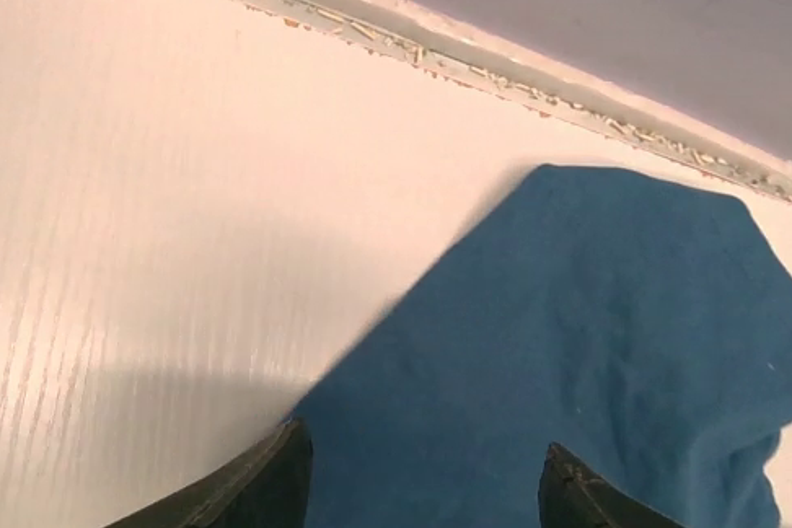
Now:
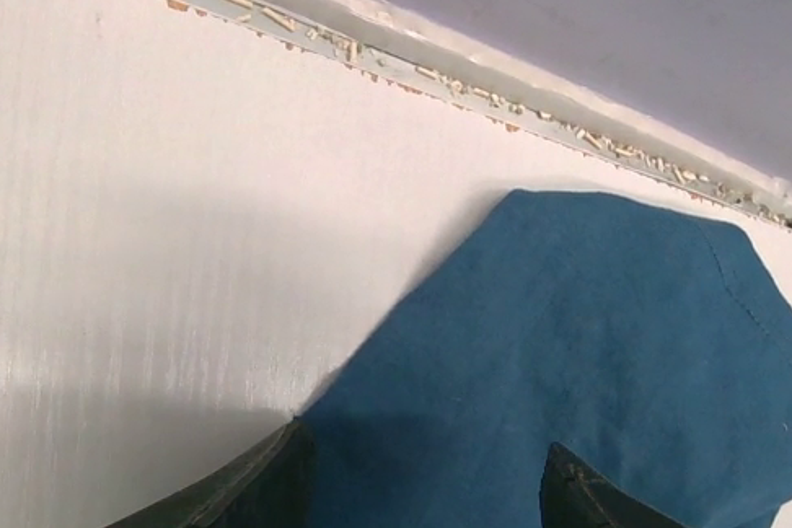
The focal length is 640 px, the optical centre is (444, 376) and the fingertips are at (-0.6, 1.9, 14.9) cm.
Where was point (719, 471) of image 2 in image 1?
[708, 399]
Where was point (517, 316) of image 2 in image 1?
[542, 265]
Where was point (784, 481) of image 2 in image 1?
[769, 412]
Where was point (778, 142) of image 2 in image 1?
[782, 129]
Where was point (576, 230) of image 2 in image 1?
[593, 197]
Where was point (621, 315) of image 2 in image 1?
[629, 267]
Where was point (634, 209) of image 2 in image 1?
[643, 181]
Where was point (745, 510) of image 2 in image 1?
[733, 436]
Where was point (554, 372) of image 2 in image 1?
[572, 312]
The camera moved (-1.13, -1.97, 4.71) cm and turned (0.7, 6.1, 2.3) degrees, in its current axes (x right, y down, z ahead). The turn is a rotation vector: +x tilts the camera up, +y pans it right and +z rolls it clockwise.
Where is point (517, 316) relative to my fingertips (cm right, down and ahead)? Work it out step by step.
In image 1: (542, 265)
Lens distortion: small
With the camera's turn undone = (542, 265) rotated by (-0.7, -6.1, -2.3) degrees = (469, 272)
Parallax in x = 469 - 517 = -48 px
Pixels from centre = 469 - 444 = 25 px
Depth = (focal length · move right - pixels from centre · move ahead) / parallax = (640 · (-1.13) - 25 · 4.71) / (-48) = (-723.2 - 117.75) / (-48) = -840.95 / (-48) = 17.5 cm
Right of the camera = (x - centre x) · depth / focal length = (517 - 444) · 17.5 / 640 = 2.0 cm
Down from the camera = (y - centre y) · depth / focal length = (316 - 376) · 17.5 / 640 = -1.6 cm
Offset = (right, down, depth) - fingertips = (2.0, -1.6, 17.5) - (-0.6, 1.9, 14.9) = (2.6, -3.5, 2.6) cm
Between the fingers? no
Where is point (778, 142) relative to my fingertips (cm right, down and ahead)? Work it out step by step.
In image 1: (782, 129)
Lens distortion: small
With the camera's turn undone = (782, 129) rotated by (-0.7, -6.1, -2.3) degrees = (689, 138)
Parallax in x = 689 - 778 = -89 px
Pixels from centre = 689 - 444 = 245 px
Depth = (focal length · move right - pixels from centre · move ahead) / parallax = (640 · (-1.13) - 245 · 4.71) / (-89) = (-723.2 - 1153.95) / (-89) = -1877.15 / (-89) = 21.1 cm
Right of the camera ≈ 11.2 cm
Down from the camera ≈ -7.8 cm
Offset = (right, down, depth) - fingertips = (11.2, -7.8, 21.1) - (-0.6, 1.9, 14.9) = (11.8, -9.7, 6.2) cm
Between the fingers? no
